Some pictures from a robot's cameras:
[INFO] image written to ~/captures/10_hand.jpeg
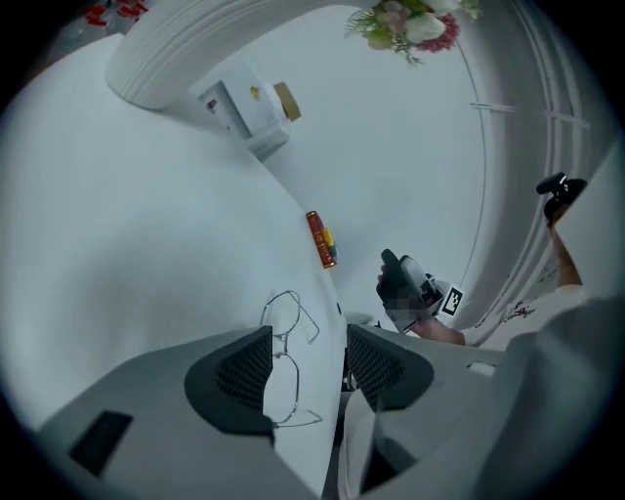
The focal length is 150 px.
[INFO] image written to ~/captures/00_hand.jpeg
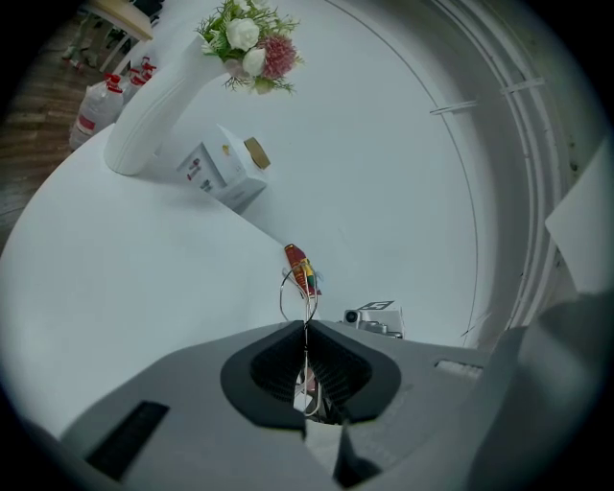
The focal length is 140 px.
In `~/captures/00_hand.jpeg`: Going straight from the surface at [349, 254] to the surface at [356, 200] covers 34.2 cm.
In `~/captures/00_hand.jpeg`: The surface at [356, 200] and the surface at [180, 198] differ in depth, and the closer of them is the surface at [180, 198].
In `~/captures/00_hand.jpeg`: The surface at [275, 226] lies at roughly 88.0 cm from the camera.
